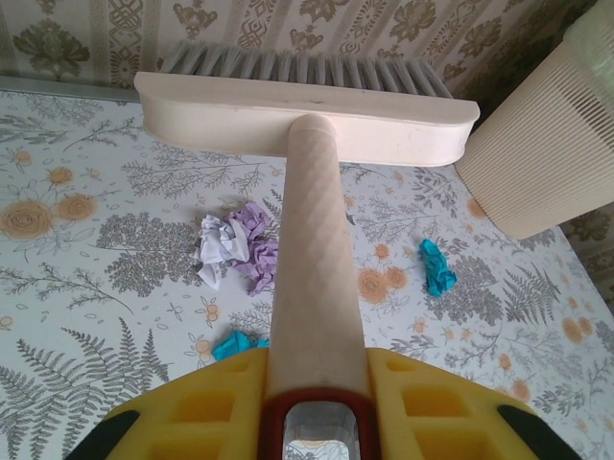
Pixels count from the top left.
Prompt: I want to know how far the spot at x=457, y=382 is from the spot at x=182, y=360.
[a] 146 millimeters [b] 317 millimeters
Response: [b]

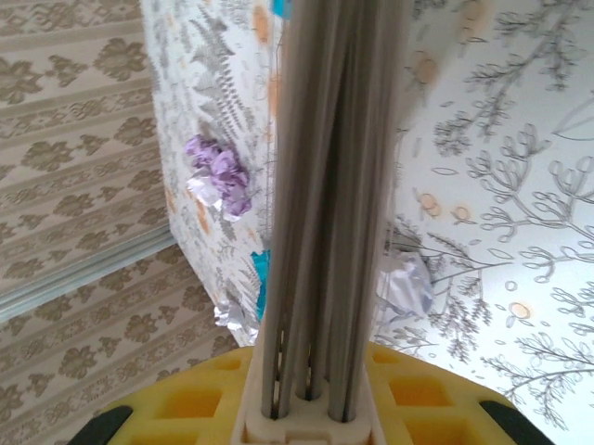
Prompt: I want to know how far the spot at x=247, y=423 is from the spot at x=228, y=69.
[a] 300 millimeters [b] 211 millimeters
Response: [a]

